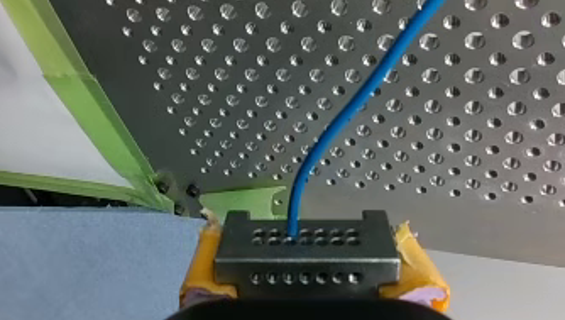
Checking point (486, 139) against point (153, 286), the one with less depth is point (486, 139).
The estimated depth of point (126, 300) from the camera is 573 millimeters.
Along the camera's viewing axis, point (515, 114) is 256 millimeters out.
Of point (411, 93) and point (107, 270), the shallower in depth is point (411, 93).
